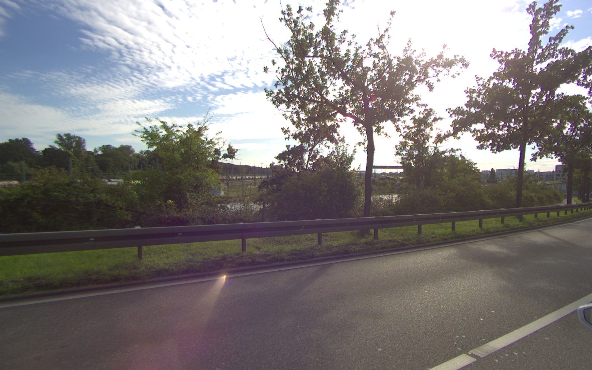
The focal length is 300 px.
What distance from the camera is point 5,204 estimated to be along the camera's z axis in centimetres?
762

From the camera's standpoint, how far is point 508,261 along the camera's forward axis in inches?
262

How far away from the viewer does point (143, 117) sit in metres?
10.2

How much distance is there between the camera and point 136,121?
10517mm

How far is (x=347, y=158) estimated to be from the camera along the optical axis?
13.2m

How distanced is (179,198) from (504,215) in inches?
594

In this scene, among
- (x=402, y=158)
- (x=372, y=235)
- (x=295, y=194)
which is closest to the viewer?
(x=372, y=235)

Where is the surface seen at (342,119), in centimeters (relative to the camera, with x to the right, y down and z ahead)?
(144, -214, 996)

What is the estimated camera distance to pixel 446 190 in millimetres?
18731

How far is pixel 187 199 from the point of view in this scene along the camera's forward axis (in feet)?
36.9

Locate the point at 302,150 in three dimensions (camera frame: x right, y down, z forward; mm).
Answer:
(286, -2262, 19160)

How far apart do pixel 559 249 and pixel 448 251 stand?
308cm

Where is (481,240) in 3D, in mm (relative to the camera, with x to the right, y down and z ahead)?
(5458, 1529, 9052)

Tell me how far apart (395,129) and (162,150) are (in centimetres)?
813

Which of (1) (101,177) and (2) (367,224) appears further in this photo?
(1) (101,177)

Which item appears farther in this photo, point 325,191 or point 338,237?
point 325,191

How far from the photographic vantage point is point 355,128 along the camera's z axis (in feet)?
36.7

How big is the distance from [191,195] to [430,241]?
8608 mm

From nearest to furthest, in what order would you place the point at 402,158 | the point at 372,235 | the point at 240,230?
the point at 240,230 → the point at 372,235 → the point at 402,158

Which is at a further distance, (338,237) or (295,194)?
(295,194)

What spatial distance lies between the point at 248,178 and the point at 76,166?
5533 millimetres

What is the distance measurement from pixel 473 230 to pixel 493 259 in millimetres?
3934

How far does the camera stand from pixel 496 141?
16345mm
